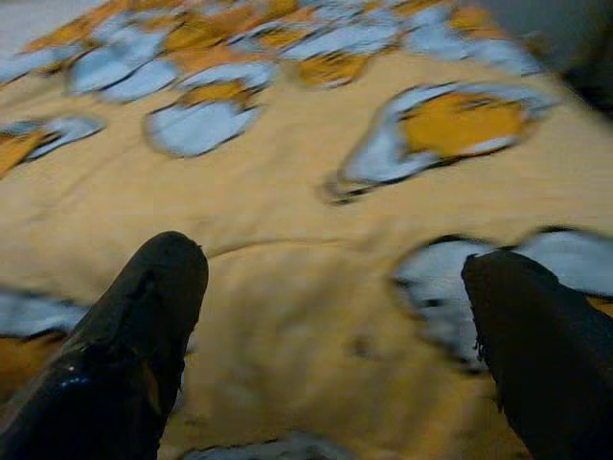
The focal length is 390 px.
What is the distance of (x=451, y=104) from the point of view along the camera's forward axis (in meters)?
0.406

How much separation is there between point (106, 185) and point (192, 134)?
104 millimetres

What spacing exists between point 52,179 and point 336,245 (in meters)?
0.290

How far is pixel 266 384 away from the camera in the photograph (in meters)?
0.289

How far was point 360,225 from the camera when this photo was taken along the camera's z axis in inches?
12.15

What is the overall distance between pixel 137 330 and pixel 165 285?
0.044 feet

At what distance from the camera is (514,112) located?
0.393 m

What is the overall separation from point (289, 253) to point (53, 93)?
0.465m

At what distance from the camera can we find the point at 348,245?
0.991 ft

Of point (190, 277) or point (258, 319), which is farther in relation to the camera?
point (258, 319)

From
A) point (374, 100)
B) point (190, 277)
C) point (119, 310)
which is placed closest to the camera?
point (119, 310)

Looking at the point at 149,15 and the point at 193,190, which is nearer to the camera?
the point at 193,190

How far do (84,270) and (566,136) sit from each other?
0.450 meters

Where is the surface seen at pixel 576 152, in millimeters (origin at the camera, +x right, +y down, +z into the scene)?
(242, -68, 346)

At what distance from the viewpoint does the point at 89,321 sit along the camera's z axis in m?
0.064

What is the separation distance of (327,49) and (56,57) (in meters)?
0.422

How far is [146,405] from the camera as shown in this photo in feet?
0.216

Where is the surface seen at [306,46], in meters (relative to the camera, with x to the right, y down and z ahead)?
(0.001, -0.287, 0.613)

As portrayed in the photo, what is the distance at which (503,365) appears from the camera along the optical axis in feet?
0.278

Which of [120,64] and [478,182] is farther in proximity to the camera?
[120,64]

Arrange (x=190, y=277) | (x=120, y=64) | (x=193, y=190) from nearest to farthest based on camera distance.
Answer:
1. (x=190, y=277)
2. (x=193, y=190)
3. (x=120, y=64)

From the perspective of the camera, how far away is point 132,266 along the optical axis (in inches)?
3.12

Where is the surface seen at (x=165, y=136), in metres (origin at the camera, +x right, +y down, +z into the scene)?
(-0.153, -0.100, 0.424)
